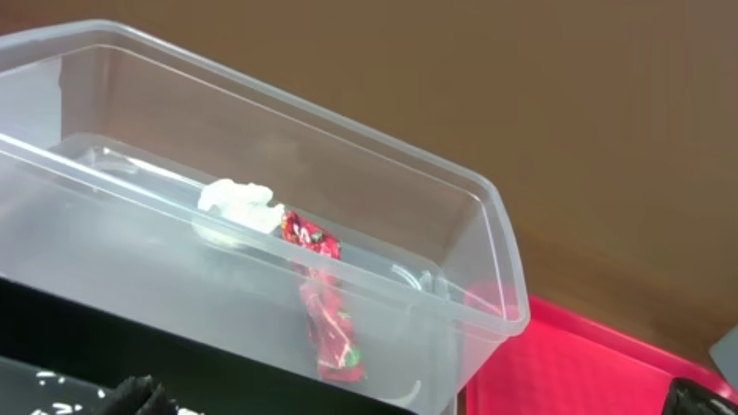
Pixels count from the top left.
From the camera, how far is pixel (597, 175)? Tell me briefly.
The scene depth at pixel (597, 175) is 59.3 cm.
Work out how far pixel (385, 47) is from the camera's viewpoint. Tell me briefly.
Measured from the camera, pixel (385, 47) is 55.9 cm away.
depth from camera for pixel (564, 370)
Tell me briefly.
Pixel (564, 370) lies at roughly 40.1 cm from the camera.
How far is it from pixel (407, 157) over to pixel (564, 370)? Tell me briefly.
The Euclidean distance from pixel (407, 157) to pixel (564, 370) measures 21.6 cm.
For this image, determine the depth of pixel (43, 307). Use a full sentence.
The distance from the camera to pixel (43, 307) comes out to 24.3 cm.
